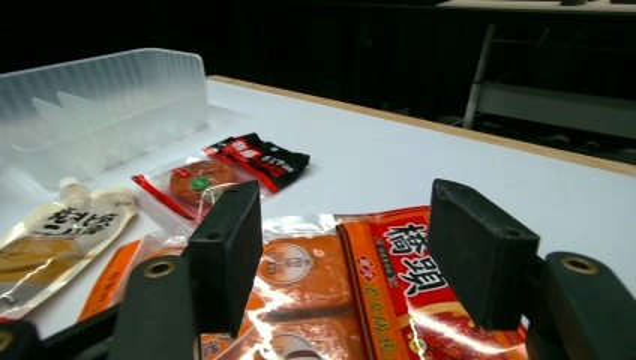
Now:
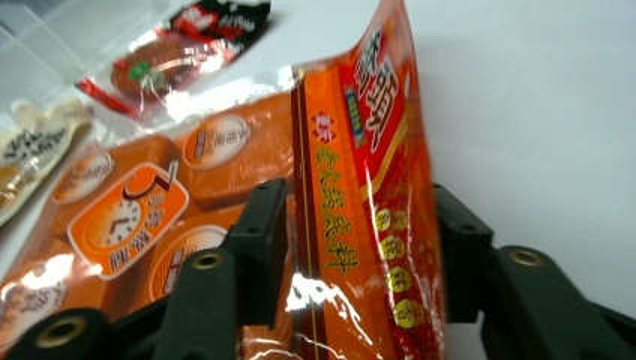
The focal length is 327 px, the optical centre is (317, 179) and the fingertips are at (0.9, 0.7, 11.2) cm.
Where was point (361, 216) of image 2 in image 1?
[401, 339]
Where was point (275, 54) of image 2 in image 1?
[311, 196]
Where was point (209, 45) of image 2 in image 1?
[257, 176]
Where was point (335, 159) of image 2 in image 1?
[377, 293]
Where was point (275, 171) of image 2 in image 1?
[336, 296]
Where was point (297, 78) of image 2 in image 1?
[342, 227]
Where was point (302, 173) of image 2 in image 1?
[357, 301]
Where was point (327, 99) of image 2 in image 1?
[365, 247]
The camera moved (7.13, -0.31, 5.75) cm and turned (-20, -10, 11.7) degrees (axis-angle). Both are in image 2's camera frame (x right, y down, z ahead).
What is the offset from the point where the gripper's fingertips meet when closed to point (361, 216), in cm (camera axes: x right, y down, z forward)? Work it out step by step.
Same point in image 1: (401, 339)
Lens distortion: small
Without the rotation = (401, 339) rotated by (20, 10, -11.7) degrees = (474, 195)
Disparity in x = 474 − 361 = 113 px
Pixels from centre = 474 − 317 = 157 px
Depth = (focal length × move right − pixels from centre × move ahead) ÷ disparity = (327 × 7.13 − 157 × 5.75) ÷ 113 = (2331.51 − 902.75) ÷ 113 = 1428.76 ÷ 113 = 12.6 cm
Right of the camera = (x − centre x) × depth ÷ focal length = (361 − 317) × 12.6 ÷ 327 = 1.7 cm
Down from the camera = (y − centre y) × depth ÷ focal length = (216 − 179) × 12.6 ÷ 327 = 1.4 cm
Offset = (right, down, depth) − fingertips = (1.7, 1.4, 12.6) − (0.9, 0.7, 11.2) = (0.8, 0.7, 1.4) cm
If I closed now, would that point be between the fingertips? maybe
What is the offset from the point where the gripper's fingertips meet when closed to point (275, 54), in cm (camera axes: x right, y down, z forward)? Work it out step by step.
Same point in image 1: (311, 196)
Lens distortion: small
Without the rotation = (311, 196) rotated by (20, 10, -11.7) degrees = (361, 74)
Disparity in x = 361 − 275 = 86 px
Pixels from centre = 361 − 317 = 44 px
Depth = (focal length × move right − pixels from centre × move ahead) ÷ disparity = (327 × 7.13 − 44 × 5.75) ÷ 86 = (2331.51 − 253) ÷ 86 = 2078.51 ÷ 86 = 24.2 cm
Right of the camera = (x − centre x) × depth ÷ focal length = (275 − 317) × 24.2 ÷ 327 = -3.1 cm
Down from the camera = (y − centre y) × depth ÷ focal length = (54 − 179) × 24.2 ÷ 327 = -9.3 cm
Offset = (right, down, depth) − fingertips = (-3.1, -9.3, 24.2) − (0.9, 0.7, 11.2) = (-4.0, -10.0, 13.0) cm
If I closed now, would that point be between the fingertips? no
